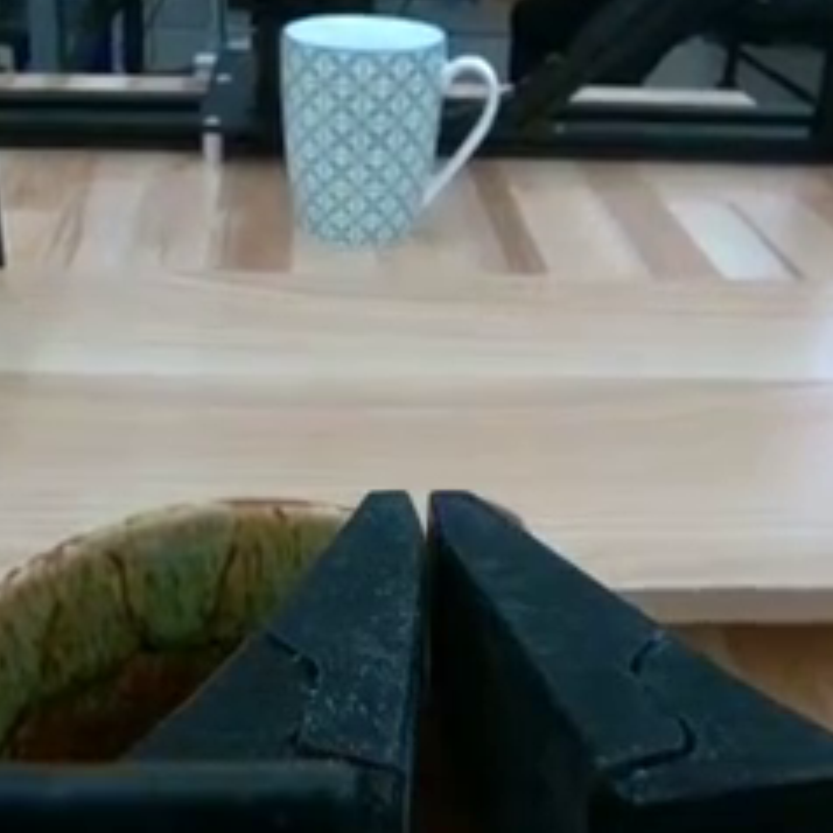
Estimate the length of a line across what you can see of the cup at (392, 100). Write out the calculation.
Physical size ≈ 11.5 cm
Edge pixels: (392, 19), (392, 243)
Size in the image = 243 − 19 = 224 px
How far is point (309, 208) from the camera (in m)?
0.58
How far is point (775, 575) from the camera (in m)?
0.30
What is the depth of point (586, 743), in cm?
6.1
